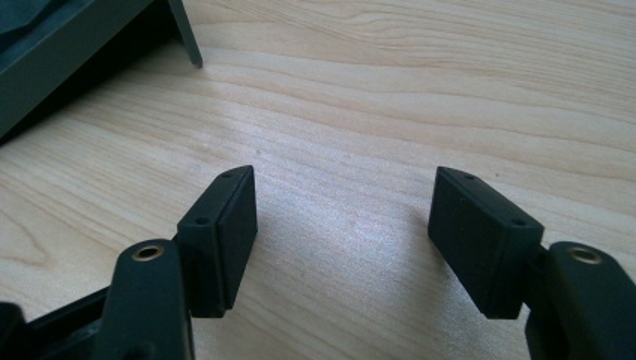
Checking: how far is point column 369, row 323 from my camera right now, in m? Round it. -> Around 0.09 m.
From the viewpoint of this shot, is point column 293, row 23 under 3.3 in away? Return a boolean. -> False
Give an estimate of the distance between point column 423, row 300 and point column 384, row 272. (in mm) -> Estimated: 13 mm.
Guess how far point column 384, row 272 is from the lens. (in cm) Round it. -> Depth: 10 cm.
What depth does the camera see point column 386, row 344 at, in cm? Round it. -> About 9 cm.
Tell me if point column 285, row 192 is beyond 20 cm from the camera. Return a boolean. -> False
